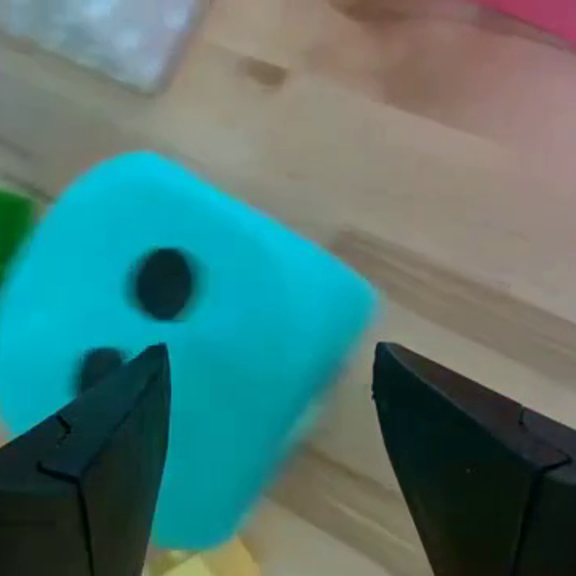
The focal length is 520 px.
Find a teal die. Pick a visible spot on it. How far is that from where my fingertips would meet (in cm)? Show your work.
Where the fingertips would meet: pixel (285, 376), depth ≈ 10.9 cm
Teal die: pixel (156, 263), depth ≈ 11.9 cm
Forward = object depth − fingertip depth = 11.9 − 10.9 = 1.0 cm
Right of the fingertips ≈ -2.8 cm
Down from the fingertips ≈ -2.4 cm
Total distance = √(forward² + right² + down²) = √(1.0² + (-2.8)² + (-2.4)²) = 3.8 cm
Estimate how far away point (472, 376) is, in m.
0.171
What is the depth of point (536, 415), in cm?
7.3
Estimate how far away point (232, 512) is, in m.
0.117
